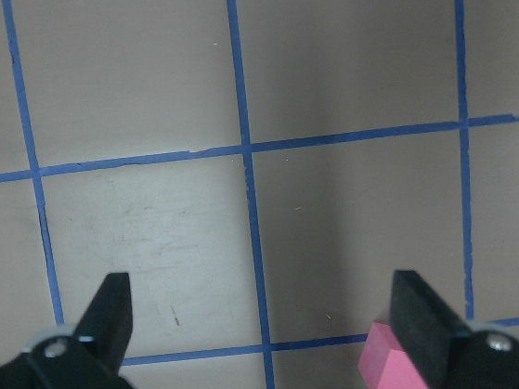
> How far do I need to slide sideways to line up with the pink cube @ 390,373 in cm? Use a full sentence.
Compared with the fingertips, the pink cube @ 390,373 sits off to the side by 14.8 centimetres right.
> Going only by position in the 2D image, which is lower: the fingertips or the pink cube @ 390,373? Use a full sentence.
In the 2D image, the pink cube @ 390,373 appears lower than the fingertips.
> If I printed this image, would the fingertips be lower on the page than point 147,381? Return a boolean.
False.
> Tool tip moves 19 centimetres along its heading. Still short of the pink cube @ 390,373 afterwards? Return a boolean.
true
